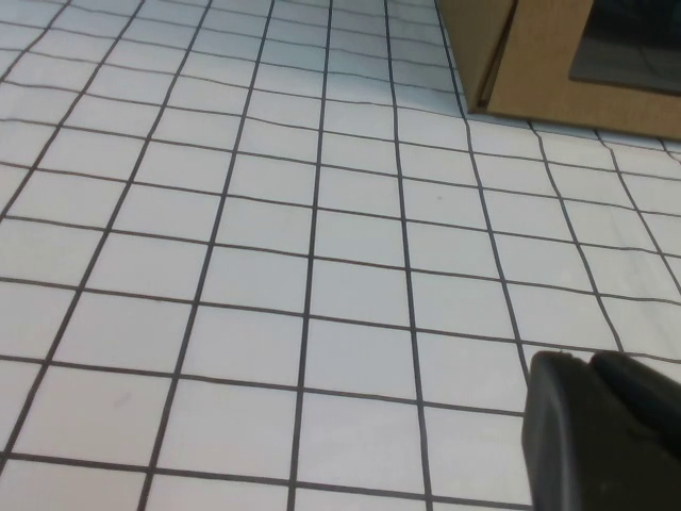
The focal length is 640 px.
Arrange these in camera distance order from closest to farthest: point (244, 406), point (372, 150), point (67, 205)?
point (244, 406) → point (67, 205) → point (372, 150)

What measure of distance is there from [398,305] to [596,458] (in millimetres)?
206

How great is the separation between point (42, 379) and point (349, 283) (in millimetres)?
130

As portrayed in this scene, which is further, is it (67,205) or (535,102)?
(535,102)

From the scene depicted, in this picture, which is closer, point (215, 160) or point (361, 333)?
point (361, 333)

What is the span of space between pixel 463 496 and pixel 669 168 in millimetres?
287

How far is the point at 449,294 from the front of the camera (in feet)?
0.97

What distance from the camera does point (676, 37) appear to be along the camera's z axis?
1.286 ft

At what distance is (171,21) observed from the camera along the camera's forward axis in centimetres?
45.4

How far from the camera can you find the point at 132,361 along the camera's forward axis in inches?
9.53

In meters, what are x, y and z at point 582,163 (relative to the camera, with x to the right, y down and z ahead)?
(0.153, -0.062, 0.398)

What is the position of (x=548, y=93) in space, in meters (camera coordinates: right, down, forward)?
(0.134, -0.106, 0.404)

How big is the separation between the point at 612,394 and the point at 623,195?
1.033ft

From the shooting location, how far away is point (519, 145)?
0.40 m

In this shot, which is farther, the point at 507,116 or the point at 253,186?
the point at 507,116

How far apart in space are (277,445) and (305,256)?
0.327ft

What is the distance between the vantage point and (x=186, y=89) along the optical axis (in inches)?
15.36

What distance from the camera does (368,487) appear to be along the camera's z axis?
0.22m

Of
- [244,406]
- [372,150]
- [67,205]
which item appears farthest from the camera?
[372,150]

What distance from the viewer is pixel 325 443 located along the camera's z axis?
0.23 m

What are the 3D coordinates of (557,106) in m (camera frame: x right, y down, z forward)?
(0.141, -0.099, 0.410)

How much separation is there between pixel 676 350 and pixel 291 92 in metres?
0.26

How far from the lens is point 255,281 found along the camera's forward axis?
0.926ft
